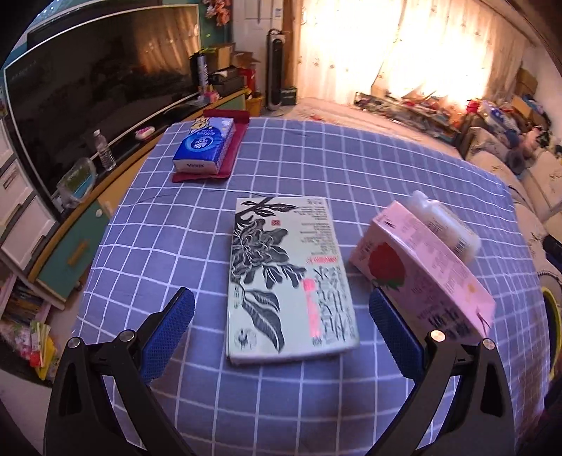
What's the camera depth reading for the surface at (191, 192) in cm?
19.4 centimeters
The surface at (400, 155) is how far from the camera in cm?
23.5 centimeters
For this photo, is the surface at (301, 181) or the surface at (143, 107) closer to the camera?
The surface at (301, 181)
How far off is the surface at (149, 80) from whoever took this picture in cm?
101.3 centimeters
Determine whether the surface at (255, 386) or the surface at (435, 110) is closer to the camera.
The surface at (255, 386)
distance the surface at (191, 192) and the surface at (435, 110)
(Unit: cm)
272.3 centimeters
